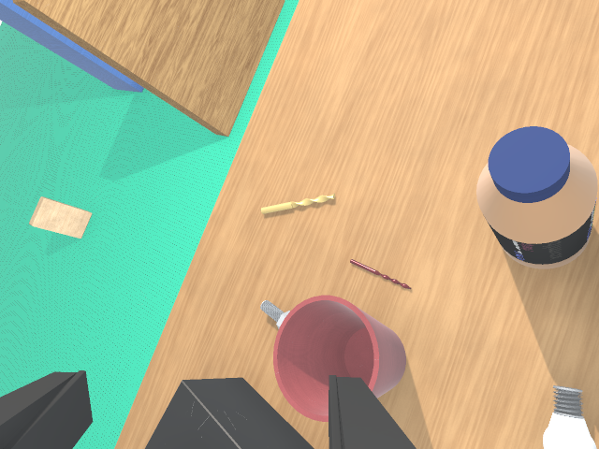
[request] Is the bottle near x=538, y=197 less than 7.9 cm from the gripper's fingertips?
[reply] no
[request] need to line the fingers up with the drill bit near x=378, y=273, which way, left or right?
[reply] right
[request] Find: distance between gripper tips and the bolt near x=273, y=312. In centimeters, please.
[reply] around 25.3 cm
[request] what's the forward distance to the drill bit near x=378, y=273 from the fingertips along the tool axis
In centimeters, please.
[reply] around 21.8 cm
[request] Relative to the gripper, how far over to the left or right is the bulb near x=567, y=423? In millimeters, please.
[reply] 153 mm right
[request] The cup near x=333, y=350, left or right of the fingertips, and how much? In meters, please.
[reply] 0.036 m right
